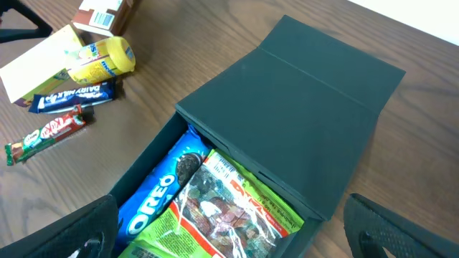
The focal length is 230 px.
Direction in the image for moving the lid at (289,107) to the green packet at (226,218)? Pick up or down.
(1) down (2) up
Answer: (1) down
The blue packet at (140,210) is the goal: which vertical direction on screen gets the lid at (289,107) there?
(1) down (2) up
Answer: (1) down
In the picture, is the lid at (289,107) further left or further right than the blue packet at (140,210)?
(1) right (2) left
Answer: (1) right
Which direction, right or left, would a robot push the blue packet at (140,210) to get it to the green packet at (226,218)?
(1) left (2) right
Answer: (2) right
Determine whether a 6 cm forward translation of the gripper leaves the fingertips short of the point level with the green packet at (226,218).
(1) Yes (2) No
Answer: (1) Yes
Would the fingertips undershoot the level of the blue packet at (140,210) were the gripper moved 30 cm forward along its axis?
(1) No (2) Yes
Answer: (1) No
